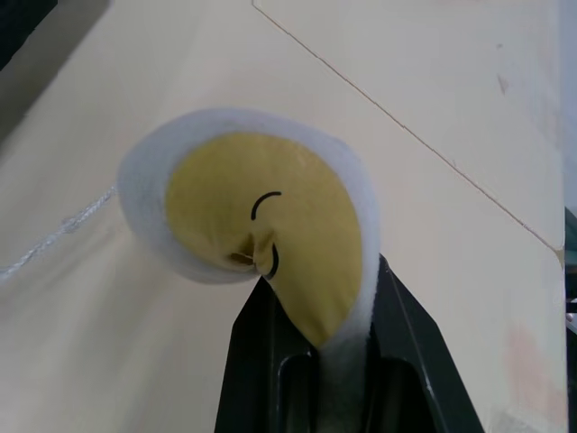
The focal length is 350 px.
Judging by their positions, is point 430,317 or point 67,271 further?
point 67,271

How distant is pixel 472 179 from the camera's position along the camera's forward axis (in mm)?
227

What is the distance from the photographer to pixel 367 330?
0.200 ft

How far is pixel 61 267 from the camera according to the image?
3.91 inches

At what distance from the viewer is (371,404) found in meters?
0.060

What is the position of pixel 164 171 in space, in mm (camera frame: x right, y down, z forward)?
(-29, -10, 83)

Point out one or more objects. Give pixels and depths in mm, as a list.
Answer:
- white-and-yellow plush [256, 208]: 62 mm

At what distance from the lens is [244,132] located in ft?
0.224

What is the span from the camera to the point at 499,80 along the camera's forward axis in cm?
28.2

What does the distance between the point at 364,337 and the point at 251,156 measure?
38 mm

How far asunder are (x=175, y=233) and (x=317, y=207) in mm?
34

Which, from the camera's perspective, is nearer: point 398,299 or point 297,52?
point 398,299

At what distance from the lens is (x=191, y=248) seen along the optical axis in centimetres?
7.4

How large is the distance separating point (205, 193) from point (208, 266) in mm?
23

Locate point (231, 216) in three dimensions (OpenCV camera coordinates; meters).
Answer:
(-0.010, 0.000, 0.065)

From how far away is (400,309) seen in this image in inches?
2.49

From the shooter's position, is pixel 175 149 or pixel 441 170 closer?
pixel 175 149
